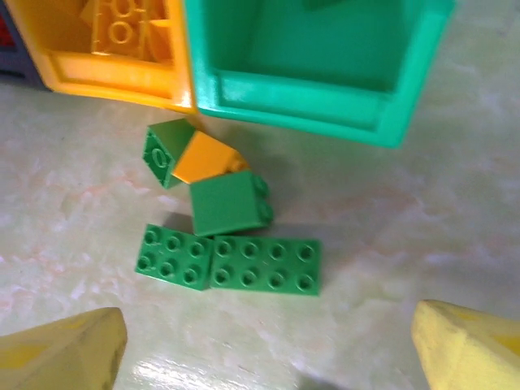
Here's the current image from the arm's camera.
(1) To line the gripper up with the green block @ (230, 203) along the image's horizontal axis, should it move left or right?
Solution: Left.
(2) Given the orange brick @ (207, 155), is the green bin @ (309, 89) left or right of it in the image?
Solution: Right.
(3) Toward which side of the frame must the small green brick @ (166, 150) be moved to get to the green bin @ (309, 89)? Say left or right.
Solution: Right.
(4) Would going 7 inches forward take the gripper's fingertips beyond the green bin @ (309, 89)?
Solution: Yes.
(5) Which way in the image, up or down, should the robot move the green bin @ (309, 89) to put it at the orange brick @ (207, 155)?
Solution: Down.
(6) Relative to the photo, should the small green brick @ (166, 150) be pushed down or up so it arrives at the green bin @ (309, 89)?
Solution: Up.
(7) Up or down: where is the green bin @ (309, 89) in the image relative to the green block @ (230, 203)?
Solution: Up.
